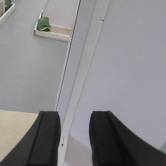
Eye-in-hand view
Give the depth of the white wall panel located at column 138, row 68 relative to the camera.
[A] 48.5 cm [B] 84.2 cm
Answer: A
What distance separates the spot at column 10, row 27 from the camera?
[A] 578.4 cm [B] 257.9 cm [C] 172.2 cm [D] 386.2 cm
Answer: B
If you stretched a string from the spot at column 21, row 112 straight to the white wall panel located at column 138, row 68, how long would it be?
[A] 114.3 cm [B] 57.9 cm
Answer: A
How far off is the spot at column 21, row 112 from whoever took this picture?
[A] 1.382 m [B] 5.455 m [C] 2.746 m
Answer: A
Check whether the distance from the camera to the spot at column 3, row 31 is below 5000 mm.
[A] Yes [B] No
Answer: A
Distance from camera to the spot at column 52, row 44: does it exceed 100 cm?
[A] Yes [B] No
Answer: A
